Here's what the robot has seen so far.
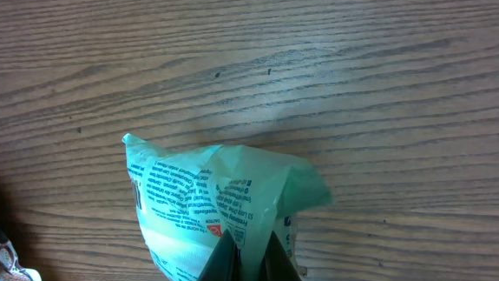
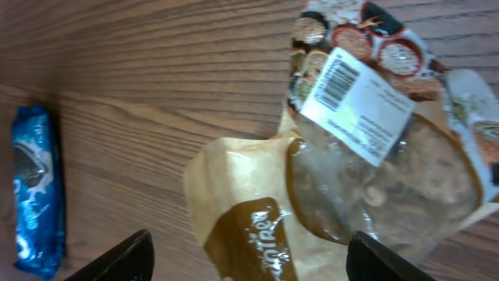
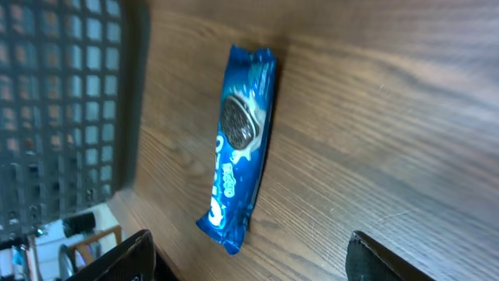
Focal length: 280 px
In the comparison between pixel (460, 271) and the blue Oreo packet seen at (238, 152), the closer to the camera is pixel (460, 271).
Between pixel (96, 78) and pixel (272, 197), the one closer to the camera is pixel (272, 197).
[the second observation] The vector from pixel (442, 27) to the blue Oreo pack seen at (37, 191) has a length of thirty-eight centimetres.
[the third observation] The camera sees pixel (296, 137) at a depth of twenty-four centimetres.
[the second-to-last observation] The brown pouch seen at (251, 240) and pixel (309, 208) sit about four centimetres from each other.
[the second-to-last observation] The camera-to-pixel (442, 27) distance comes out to sixteen centimetres.
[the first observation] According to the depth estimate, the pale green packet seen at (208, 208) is nine centimetres from the camera.
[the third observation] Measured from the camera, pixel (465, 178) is sixteen centimetres away.
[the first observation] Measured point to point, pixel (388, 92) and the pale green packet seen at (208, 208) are sixteen centimetres apart.
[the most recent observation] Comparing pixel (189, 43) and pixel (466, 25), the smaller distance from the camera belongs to pixel (466, 25).
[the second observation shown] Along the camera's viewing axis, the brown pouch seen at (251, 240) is eighteen centimetres out.
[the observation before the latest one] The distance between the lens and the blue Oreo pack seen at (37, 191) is twenty-nine centimetres.
